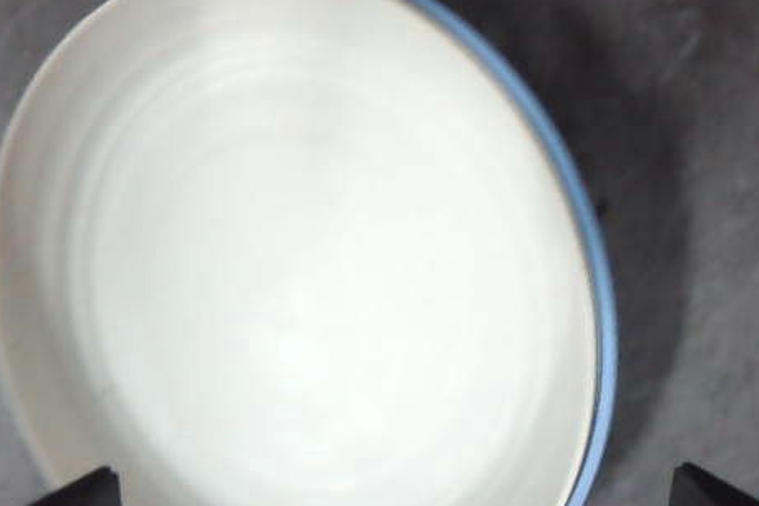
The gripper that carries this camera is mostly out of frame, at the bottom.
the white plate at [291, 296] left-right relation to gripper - Left
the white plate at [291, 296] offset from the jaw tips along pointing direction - 0.130 meters
